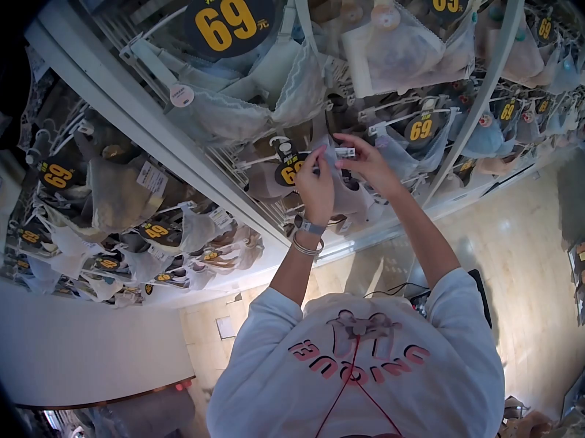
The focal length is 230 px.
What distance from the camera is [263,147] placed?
0.514 m

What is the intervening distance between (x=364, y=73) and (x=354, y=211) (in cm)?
32.1

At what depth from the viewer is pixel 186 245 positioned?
22.35 inches

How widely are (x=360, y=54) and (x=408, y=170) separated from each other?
1.066 ft

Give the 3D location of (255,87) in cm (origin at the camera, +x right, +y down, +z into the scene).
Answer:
(-6.5, -22.0, 32.7)

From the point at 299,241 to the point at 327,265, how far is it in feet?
3.677

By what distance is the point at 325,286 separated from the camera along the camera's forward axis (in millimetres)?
1446

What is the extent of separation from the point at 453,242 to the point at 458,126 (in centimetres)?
111.3

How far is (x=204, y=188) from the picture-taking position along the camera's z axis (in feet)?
1.401

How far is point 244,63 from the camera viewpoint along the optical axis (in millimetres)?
320

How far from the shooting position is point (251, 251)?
34.24 inches

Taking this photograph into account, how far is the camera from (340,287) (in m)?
1.441

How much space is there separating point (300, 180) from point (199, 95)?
224 millimetres

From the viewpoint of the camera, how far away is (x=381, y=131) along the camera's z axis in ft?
1.395

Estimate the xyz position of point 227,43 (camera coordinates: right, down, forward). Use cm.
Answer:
(-7.6, -19.3, 18.3)

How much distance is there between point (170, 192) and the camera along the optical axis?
1.360m

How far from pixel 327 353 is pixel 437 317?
0.194m

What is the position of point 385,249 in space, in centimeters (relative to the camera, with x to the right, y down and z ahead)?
(62.0, 20.6, 141.3)
